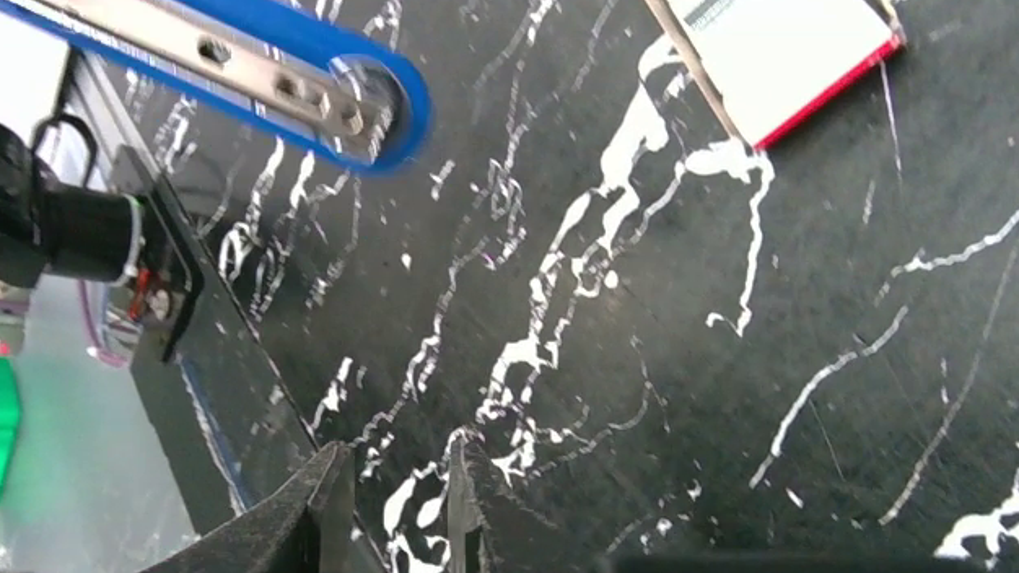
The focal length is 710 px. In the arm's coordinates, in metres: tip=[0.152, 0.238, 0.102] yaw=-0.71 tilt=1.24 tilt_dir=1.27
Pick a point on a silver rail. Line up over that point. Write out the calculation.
Silver rail: at (231, 49)
Going straight down, the gripper lands at: (625, 467)
Gap right in the image ≈ -0.036 m
Gap up in the image ≈ 0.103 m
Image right, in the arm's axes = (cos(yaw), sin(yaw)) = (cos(-0.71), sin(-0.71)) = (0.758, -0.652)
Image up, in the arm's axes = (-sin(yaw), cos(yaw)) = (0.652, 0.758)
Move = gap right · image right + gap up · image up = -0.036 · (0.758, -0.652) + 0.103 · (0.652, 0.758) = (0.040, 0.102) m
New position = tip + move = (0.152, 0.238) + (0.040, 0.102) = (0.192, 0.340) m
Distance to move = √(0.040² + 0.102²) = 0.110 m
Lined up to begin with (within 0.02 m)? 0.110 ≥ 0.02, so no
